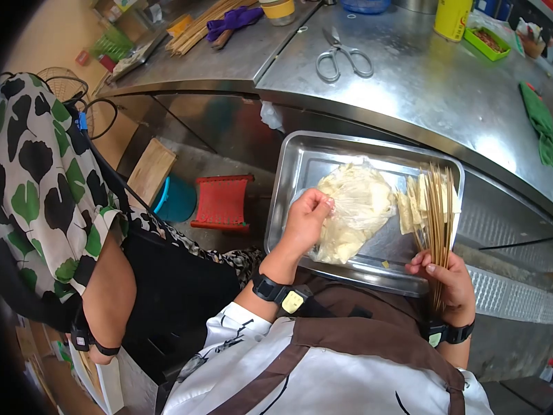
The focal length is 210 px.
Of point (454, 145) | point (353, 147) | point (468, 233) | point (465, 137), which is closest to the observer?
point (465, 137)

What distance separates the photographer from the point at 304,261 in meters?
0.462

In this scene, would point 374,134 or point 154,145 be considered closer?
point 374,134

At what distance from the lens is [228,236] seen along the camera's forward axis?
1.185 meters

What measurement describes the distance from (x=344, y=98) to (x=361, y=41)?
0.200m

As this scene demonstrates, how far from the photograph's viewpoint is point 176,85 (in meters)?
0.524

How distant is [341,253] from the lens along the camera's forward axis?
1.259 ft

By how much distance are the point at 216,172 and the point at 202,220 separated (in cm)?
46.5

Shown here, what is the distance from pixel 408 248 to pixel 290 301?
0.273 metres

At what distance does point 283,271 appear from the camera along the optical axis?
323 mm

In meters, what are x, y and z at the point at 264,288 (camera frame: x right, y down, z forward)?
(-0.021, 0.127, 0.319)

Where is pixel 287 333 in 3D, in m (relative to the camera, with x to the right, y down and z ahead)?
(0.010, 0.152, 0.225)

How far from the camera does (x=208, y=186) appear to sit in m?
0.958

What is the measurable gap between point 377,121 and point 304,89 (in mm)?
169

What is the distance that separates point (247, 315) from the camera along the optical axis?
322 mm

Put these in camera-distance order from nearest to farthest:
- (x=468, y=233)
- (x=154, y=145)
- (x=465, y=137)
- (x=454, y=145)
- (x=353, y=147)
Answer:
(x=465, y=137)
(x=454, y=145)
(x=353, y=147)
(x=468, y=233)
(x=154, y=145)

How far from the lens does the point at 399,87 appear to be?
0.298 metres

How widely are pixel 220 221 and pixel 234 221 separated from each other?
7.2 centimetres

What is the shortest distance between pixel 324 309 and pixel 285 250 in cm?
13.7

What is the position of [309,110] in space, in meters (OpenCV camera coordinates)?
(0.068, -0.206, 0.418)

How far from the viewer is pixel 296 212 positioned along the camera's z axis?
1.078 feet

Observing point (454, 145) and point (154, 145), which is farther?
point (154, 145)

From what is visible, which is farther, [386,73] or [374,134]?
[374,134]
